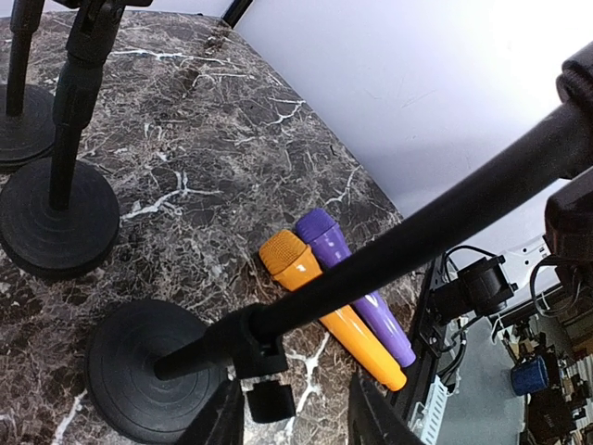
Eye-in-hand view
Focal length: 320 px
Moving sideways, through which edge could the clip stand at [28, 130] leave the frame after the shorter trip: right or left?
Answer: left
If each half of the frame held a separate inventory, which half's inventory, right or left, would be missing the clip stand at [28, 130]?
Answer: right
